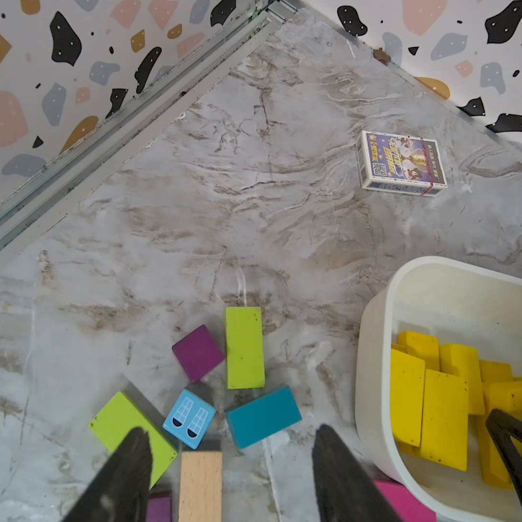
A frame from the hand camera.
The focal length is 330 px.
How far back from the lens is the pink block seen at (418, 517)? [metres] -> 0.234 m.
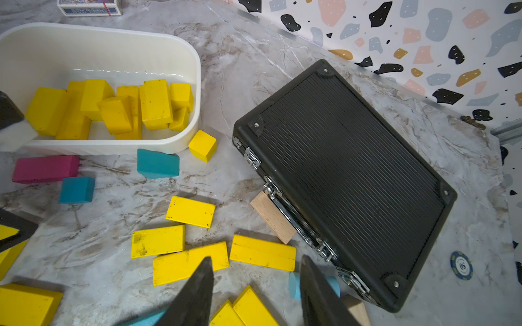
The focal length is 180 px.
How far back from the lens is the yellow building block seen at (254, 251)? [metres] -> 0.249 m.
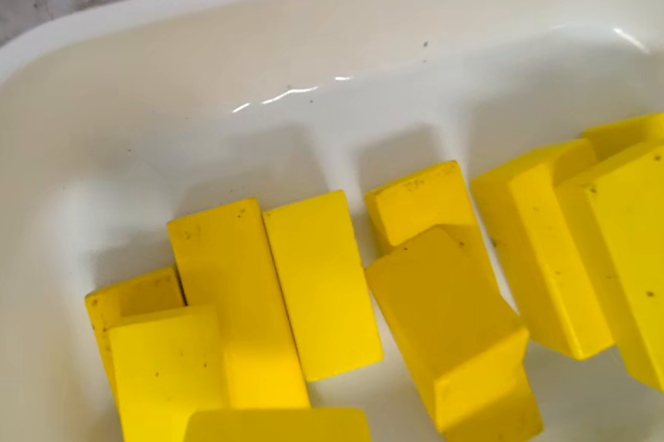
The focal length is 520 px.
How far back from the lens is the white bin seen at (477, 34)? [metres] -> 0.159 m.
